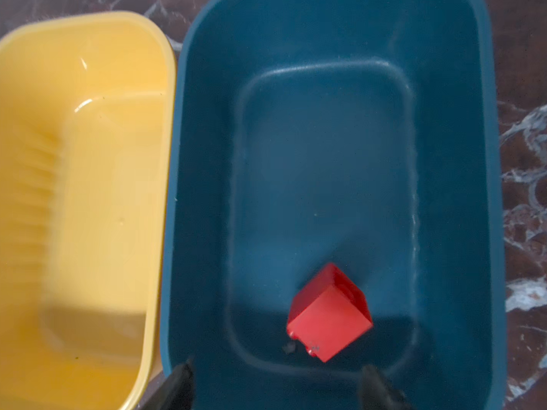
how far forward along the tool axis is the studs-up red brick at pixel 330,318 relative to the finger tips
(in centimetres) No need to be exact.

5 centimetres.

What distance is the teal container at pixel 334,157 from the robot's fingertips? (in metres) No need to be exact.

0.15 metres.

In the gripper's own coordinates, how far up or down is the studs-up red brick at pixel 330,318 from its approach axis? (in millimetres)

22 millimetres down.

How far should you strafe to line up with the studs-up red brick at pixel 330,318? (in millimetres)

34 millimetres right.

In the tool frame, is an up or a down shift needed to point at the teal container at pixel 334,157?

Up.

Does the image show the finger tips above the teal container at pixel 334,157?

No.

